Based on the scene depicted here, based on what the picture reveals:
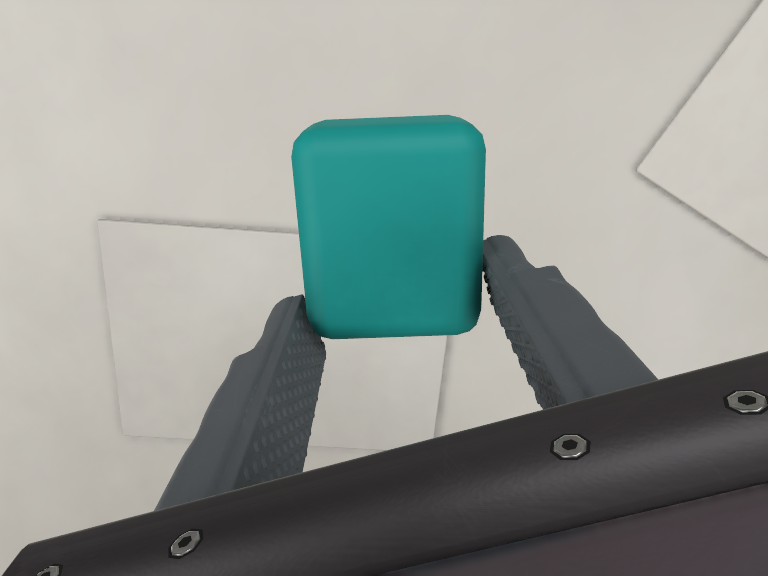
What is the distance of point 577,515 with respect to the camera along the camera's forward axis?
5.6 centimetres

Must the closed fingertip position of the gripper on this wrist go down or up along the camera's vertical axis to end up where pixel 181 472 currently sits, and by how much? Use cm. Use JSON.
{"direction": "down", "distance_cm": 3.2}

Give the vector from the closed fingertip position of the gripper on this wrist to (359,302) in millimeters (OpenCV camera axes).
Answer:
(-12, 1, -24)

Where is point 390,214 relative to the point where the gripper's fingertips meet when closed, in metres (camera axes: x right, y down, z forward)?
(-0.003, -0.024, -0.033)

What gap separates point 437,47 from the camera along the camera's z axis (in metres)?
0.377

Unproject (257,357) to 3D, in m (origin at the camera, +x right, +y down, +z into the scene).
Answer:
(-0.034, 0.018, 0.145)

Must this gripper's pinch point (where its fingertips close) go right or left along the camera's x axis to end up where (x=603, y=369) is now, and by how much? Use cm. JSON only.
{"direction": "right", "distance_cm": 3.3}

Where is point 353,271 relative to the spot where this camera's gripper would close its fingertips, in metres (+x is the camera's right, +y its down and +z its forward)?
(-0.014, -0.009, -0.027)

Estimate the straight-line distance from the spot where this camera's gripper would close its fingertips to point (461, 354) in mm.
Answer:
292

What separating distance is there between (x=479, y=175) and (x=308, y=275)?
0.187 feet

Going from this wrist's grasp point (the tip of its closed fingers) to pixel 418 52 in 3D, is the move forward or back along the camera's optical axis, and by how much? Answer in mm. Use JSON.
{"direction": "forward", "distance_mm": 192}

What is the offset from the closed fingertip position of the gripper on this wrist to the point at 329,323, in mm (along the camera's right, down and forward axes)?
(-21, 7, -21)

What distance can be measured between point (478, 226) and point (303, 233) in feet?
0.165

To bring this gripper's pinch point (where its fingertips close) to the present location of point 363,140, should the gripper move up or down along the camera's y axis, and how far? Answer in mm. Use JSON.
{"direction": "up", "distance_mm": 43}

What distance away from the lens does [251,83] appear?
384 mm

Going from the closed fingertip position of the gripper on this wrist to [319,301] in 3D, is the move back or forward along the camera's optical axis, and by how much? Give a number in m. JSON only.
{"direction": "back", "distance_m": 0.023}

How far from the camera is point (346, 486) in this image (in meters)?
0.071

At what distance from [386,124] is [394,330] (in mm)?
60

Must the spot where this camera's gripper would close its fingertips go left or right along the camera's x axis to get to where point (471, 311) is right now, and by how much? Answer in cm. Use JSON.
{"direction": "right", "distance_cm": 2.1}

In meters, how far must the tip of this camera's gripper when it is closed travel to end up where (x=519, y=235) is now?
0.266
